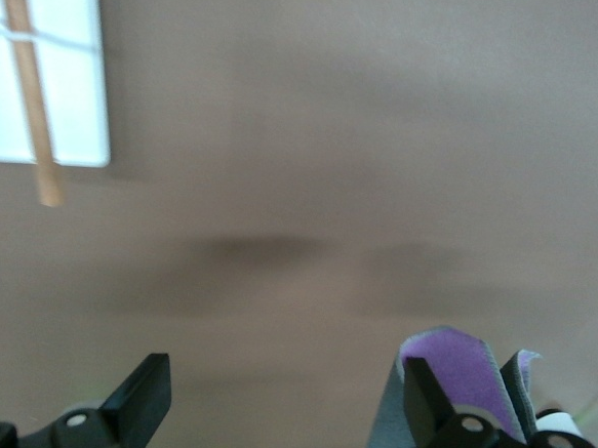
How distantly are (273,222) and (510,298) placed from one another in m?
0.433

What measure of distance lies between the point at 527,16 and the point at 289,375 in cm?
56.2

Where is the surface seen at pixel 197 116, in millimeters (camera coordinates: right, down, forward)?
(-101, -107, 400)

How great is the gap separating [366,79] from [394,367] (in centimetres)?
30.7

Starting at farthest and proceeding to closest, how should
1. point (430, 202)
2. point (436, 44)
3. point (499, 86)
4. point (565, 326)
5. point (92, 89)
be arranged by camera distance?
1. point (565, 326)
2. point (430, 202)
3. point (499, 86)
4. point (436, 44)
5. point (92, 89)

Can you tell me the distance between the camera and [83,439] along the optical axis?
97mm

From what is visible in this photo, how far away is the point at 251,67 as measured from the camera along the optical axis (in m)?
0.390

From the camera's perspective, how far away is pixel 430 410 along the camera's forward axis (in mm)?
115

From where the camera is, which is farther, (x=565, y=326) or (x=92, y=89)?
(x=565, y=326)

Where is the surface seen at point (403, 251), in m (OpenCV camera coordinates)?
(0.144, 0.038, 0.542)

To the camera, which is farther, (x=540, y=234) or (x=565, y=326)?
(x=565, y=326)

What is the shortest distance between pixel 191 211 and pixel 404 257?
292mm

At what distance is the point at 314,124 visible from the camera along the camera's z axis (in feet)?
1.414

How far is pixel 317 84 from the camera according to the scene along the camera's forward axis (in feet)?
1.350

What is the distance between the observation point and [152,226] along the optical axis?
444mm

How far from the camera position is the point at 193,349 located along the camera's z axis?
1.773 feet

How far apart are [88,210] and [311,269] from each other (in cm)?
26.6

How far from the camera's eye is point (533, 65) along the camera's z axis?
17.86 inches

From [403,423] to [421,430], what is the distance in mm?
104

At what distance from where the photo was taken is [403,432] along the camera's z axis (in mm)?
217

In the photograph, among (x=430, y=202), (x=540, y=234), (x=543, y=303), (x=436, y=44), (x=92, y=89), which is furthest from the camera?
(x=543, y=303)

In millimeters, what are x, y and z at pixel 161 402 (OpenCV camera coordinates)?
(-50, 65, 145)

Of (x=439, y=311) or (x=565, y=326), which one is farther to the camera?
(x=565, y=326)
